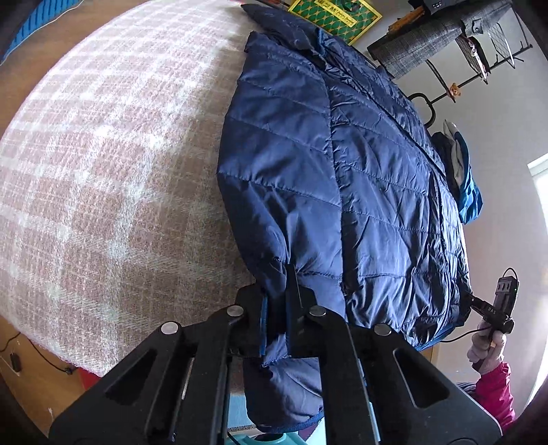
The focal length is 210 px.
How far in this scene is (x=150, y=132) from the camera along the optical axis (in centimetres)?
14.2

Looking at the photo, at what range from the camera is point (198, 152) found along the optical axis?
0.157 meters

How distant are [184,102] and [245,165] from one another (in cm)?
9.6

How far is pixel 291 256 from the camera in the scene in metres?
0.134

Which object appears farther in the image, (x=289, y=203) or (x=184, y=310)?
(x=289, y=203)

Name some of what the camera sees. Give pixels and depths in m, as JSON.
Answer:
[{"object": "navy quilted jacket", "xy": [345, 192], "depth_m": 0.190}, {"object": "pink-and-white checked cloth", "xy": [112, 172], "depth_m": 0.122}]

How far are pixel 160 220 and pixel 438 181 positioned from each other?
15.10 inches

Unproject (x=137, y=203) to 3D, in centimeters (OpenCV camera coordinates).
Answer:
(-9.6, -1.0, 12.7)

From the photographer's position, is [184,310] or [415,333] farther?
[415,333]

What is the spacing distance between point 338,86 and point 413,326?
32.0 cm

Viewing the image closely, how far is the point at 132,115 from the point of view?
0.137 meters

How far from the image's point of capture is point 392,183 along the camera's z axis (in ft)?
0.737

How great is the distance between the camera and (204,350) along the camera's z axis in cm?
5.6

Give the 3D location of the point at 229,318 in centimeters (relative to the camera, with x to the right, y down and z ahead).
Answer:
(-1.7, 3.8, 7.3)

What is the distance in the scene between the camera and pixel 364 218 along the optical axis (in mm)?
190

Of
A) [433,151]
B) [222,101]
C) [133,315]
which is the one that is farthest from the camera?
[433,151]

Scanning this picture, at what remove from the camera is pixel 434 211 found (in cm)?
24.5

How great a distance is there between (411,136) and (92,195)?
19.86 inches
